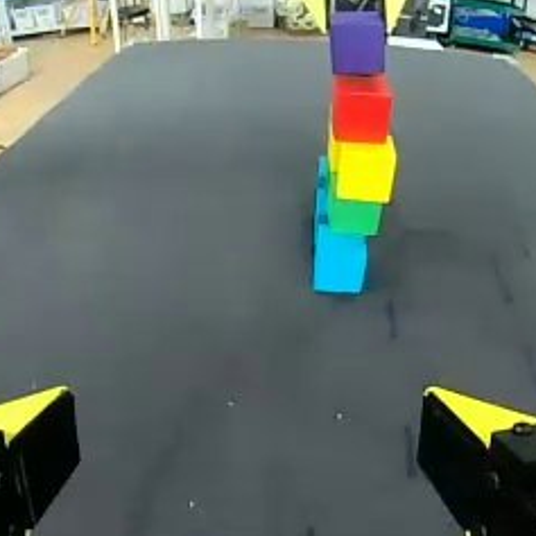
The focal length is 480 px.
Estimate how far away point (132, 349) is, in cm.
25.7
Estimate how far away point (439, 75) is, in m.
0.637
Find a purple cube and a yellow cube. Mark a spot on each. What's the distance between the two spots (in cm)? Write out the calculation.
Purple cube: pixel (358, 30), depth ≈ 24.2 cm
Yellow cube: pixel (365, 166), depth ≈ 25.8 cm
Offset across the image ≈ 7.4 cm
Depth offset = 25.8 - 24.2 = 1.6 cm
Distance = √(offset across the image² + depth offset²) = √(7.4² + 1.6²) = 7.6 cm
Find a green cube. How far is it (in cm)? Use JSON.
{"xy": [358, 220], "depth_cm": 27.3}
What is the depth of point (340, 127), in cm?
25.8
